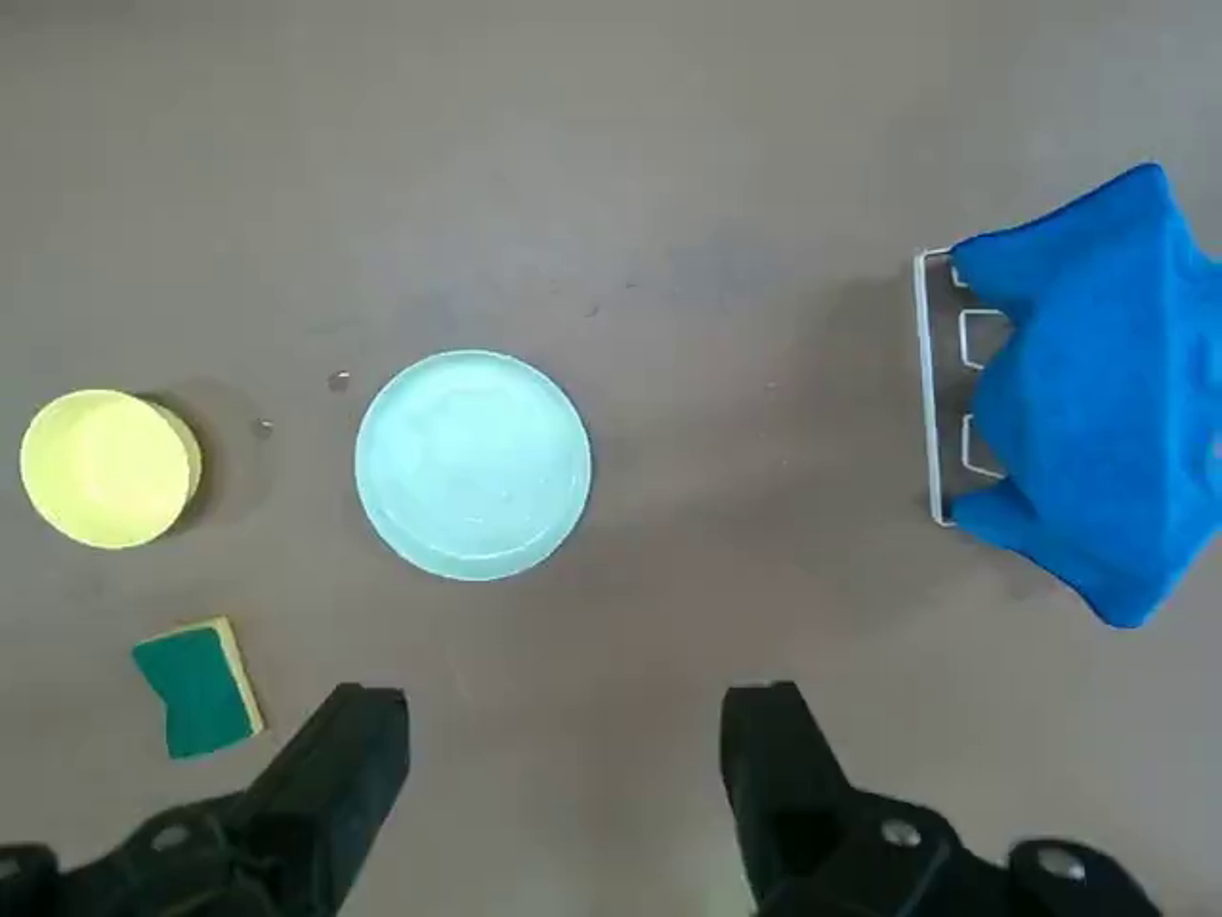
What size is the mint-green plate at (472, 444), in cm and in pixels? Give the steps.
Physical span ≈ 18.4 cm
Opposite edges: (356, 465), (590, 465)
Span in pixels = 590 - 356 = 234 px
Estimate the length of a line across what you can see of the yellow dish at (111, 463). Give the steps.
Physical span ≈ 11.8 cm
Opposite edges: (82, 541), (134, 397)
Span in pixels = √((134 - 82)² + (541 - 397)²) = 153 px
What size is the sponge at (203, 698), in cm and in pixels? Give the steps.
Physical span ≈ 10.6 cm
Opposite edges: (178, 630), (221, 748)
Span in pixels = √((221 - 178)² + (748 - 630)²) = 126 px
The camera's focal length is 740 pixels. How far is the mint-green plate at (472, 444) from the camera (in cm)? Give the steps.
Distance = focal length · physical span / span in pixels = 740 · 18.4 / 234 = 58.2 cm
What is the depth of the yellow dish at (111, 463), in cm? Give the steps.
Distance = focal length · physical span / span in pixels = 740 · 11.8 / 153 = 57.1 cm
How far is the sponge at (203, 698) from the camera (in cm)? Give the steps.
Distance = focal length · physical span / span in pixels = 740 · 10.6 / 126 = 62.3 cm
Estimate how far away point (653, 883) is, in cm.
67.7
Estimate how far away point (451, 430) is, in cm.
59.0
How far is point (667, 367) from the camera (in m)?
0.595
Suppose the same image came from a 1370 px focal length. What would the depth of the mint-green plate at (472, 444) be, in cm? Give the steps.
Distance = focal length · physical span / span in pixels = 1370 · 18.4 / 234 = 107.7 cm
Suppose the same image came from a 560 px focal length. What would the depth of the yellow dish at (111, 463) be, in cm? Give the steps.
Distance = focal length · physical span / span in pixels = 560 · 11.8 / 153 = 43.2 cm
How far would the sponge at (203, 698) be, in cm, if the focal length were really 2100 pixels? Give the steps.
Distance = focal length · physical span / span in pixels = 2100 · 10.6 / 126 = 176.7 cm
